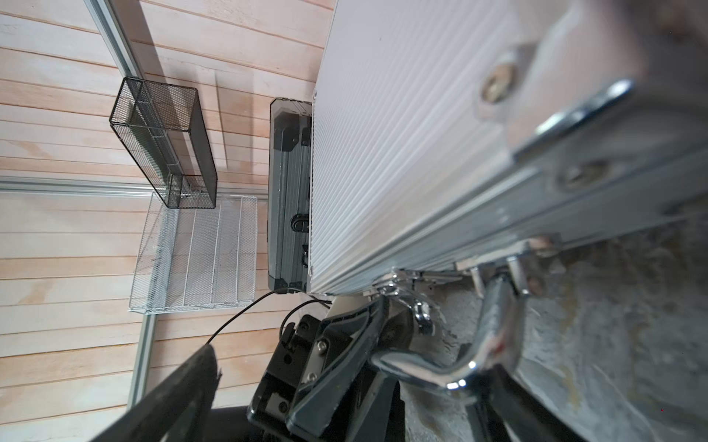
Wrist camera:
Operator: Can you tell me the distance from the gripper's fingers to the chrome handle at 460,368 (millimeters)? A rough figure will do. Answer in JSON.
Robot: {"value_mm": 42}
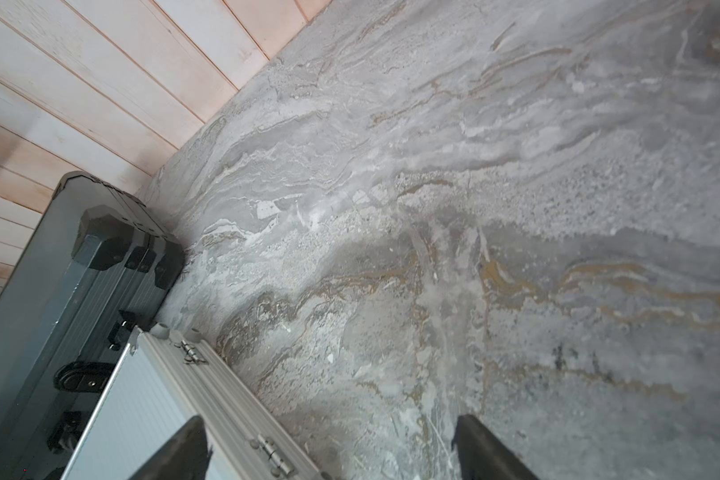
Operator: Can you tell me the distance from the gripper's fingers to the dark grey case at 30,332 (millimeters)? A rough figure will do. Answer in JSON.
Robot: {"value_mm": 359}
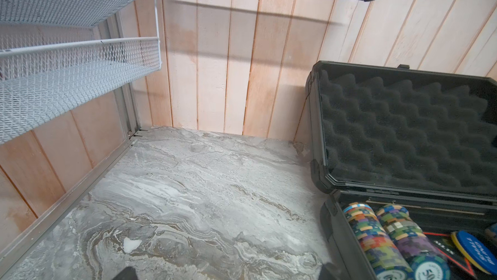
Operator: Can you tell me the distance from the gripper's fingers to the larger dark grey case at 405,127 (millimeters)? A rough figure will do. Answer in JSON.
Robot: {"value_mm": 375}
